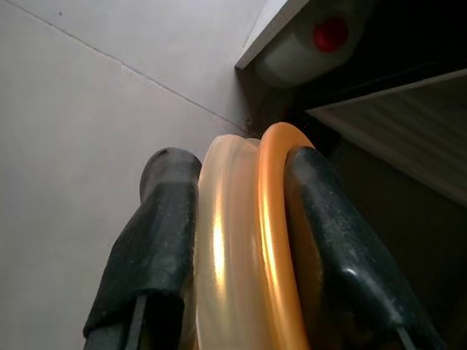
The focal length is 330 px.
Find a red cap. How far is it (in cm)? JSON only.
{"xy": [315, 39], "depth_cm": 42.4}
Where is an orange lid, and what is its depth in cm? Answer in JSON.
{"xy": [275, 235], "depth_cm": 6.7}
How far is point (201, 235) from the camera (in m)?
0.07
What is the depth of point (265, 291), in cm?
6.3
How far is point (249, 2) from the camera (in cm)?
64.2
